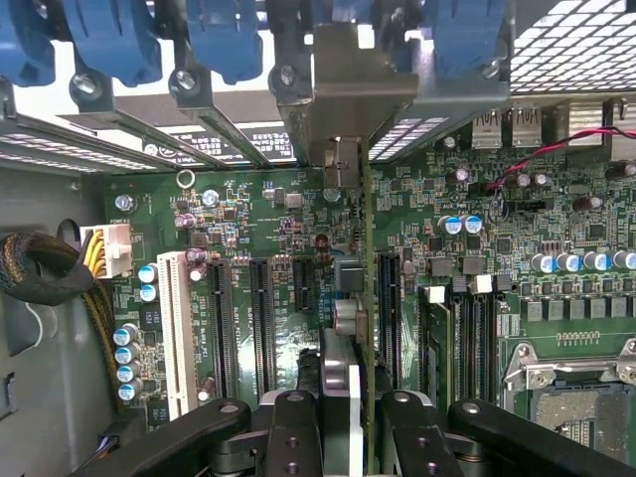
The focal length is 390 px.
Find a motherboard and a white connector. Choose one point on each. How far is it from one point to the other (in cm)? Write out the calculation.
Motherboard: at (493, 282), depth ≈ 17.7 cm
White connector: at (117, 248), depth ≈ 17.1 cm
Offset across the image ≈ 16.9 cm
Depth offset = 17.7 - 17.1 = 0.6 cm
Straight-line distance = √(offset across the image² + depth offset²) = √(16.9² + 0.6²) = 16.9 cm
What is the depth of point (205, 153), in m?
0.148
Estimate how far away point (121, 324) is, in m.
0.192
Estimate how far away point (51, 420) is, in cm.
15.6
